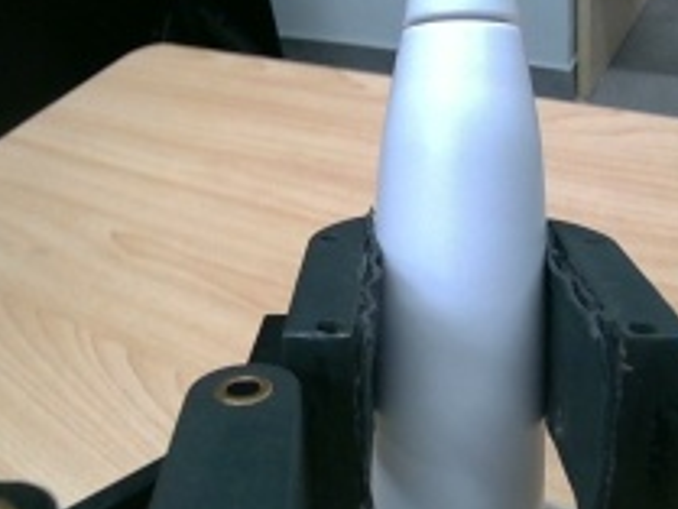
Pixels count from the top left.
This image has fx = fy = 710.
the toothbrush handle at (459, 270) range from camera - 0.086m
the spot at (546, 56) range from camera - 1.396m
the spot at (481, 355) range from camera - 0.086m
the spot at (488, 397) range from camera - 0.086m
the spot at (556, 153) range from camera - 0.351m
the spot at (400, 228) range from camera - 0.089m
